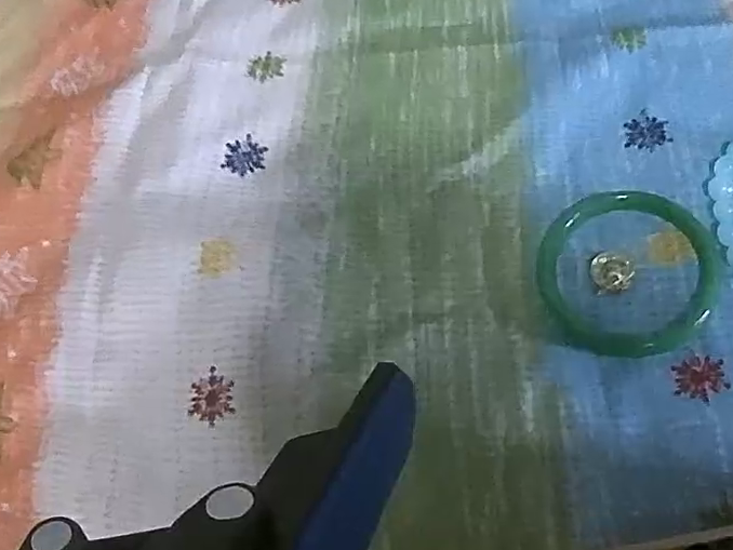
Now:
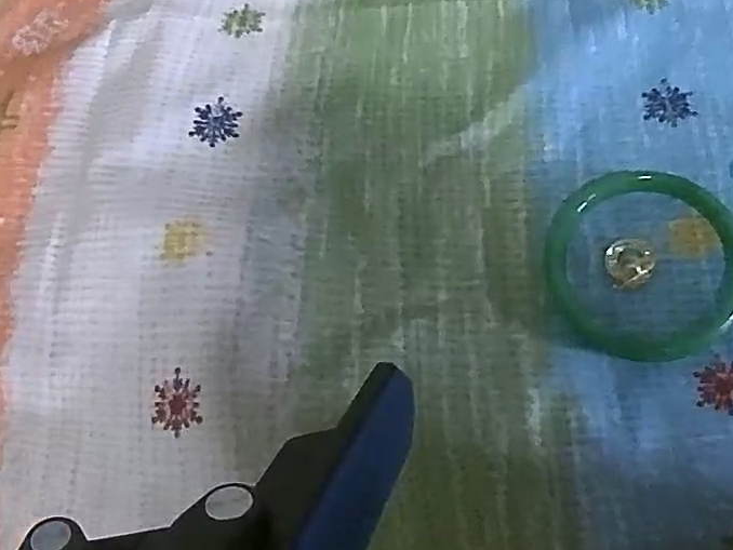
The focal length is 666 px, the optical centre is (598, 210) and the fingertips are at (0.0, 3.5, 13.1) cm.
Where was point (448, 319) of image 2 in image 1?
[453, 323]
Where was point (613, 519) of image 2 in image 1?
[599, 495]
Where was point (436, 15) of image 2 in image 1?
[439, 59]
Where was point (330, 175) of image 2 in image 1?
[347, 200]
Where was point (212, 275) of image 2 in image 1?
[244, 286]
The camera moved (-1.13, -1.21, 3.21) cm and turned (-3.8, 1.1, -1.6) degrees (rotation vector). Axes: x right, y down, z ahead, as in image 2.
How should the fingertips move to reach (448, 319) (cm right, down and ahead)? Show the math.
Match in image 1: (453, 323)
Lens distortion: small
With the camera's turn undone = (453, 323) rotated by (3.8, -1.1, 1.6) degrees = (438, 274)
Disparity in y = 274 - 319 = -45 px
Pixels from centre = 274 - 210 = 64 px
Depth = (focal length * move down - pixels from centre * move ahead) / disparity = (666 * (-1.21) - 64 * 3.21) / (-45) = (-805.86 - 205.44) / (-45) = -1011.3 / (-45) = 22.5 cm
Right of the camera ≈ -5.2 cm
Down from the camera ≈ 3.8 cm
From the fingertips = (right, down, depth) - fingertips = (-5.2, 3.8, 22.5) - (0.0, 3.5, 13.1) = (-5.2, 0.3, 9.4) cm
Would the fingertips close on that exact spot? no
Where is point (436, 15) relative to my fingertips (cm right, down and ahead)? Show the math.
Match in image 1: (439, 59)
Lens distortion: small
With the camera's turn undone = (439, 59) rotated by (3.8, -1.1, 1.6) degrees = (427, 6)
Disparity in x = 427 - 436 = -9 px, too small to triangulate
Depth by eye ≈ 27.9 cm
Right of the camera ≈ -7.2 cm
Down from the camera ≈ -8.6 cm
From the fingertips = (right, down, depth) - fingertips = (-7.2, -8.6, 27.9) - (0.0, 3.5, 13.1) = (-7.2, -12.1, 14.8) cm
Would the fingertips close on that exact spot? no
